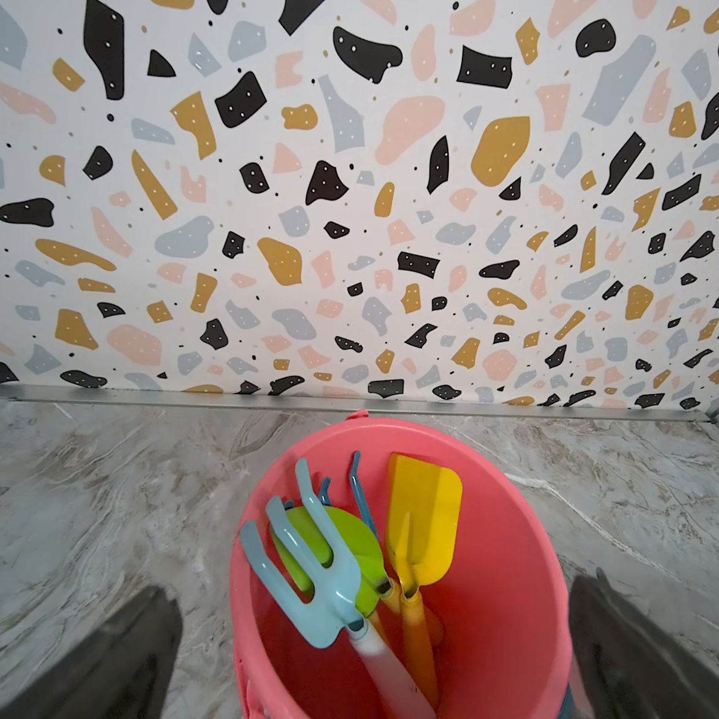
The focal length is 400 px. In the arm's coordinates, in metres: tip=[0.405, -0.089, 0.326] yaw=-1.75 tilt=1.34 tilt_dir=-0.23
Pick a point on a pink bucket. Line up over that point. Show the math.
Pink bucket: at (503, 560)
Spot straight below the gripper: below the picture
Offset right in the picture ≈ 0.138 m
Offset up in the picture ≈ 0.108 m
Picture right, in the arm's axes = (cos(yaw), sin(yaw)) = (cos(-1.75), sin(-1.75)) = (-0.178, -0.984)
Picture up, in the arm's axes = (-sin(yaw), cos(yaw)) = (0.984, -0.178)
Move = offset right × picture right + offset up × picture up = 0.138 × (-0.178, -0.984) + 0.108 × (0.984, -0.178) = (0.082, -0.155) m
New position = tip + move = (0.405, -0.089) + (0.082, -0.155) = (0.487, -0.244) m
Distance to move = √(0.082² + (-0.155)²) = 0.175 m
Lined up before the move (within 0.02 m)? 0.175 ≥ 0.02, so no
